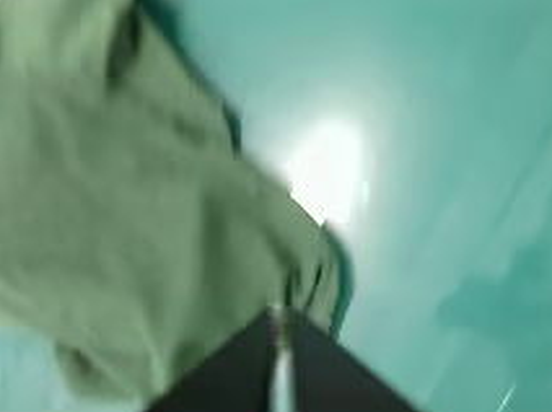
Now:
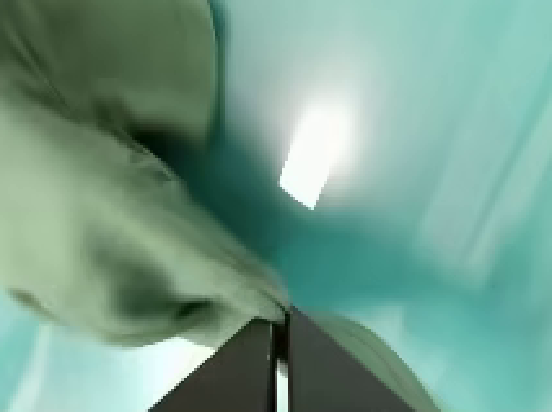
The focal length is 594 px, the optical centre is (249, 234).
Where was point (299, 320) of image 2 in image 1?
on the gripper
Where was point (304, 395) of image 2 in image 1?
on the gripper
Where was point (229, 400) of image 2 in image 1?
on the gripper
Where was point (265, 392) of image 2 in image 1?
on the gripper
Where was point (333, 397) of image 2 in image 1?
on the gripper
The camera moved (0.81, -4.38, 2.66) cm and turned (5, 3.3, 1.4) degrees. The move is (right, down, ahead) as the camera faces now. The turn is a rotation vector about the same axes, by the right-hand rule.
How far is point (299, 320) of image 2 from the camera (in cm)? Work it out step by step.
Same point in image 1: it moves with the camera, so can't triangulate
Depth by eye ≈ 15.7 cm
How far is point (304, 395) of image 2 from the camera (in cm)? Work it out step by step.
Same point in image 1: it moves with the camera, so can't triangulate
Depth by eye ≈ 11.7 cm
